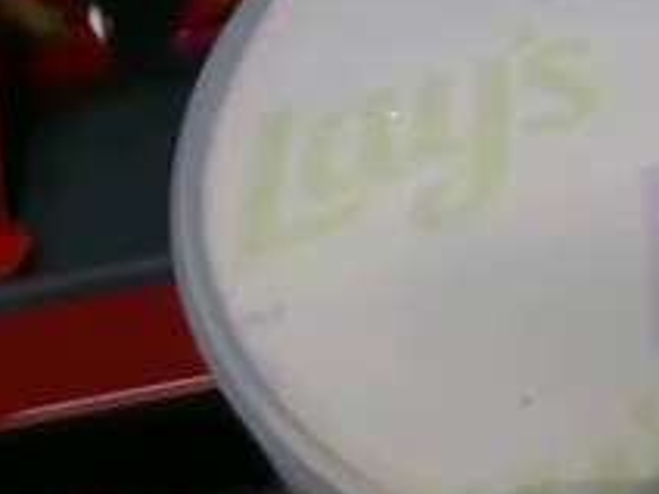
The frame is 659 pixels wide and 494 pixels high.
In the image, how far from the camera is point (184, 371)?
372mm

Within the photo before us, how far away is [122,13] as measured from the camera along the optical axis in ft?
1.84

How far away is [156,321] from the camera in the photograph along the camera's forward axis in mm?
373

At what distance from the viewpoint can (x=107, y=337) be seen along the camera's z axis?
378mm

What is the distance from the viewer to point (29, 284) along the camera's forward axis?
1.283 ft
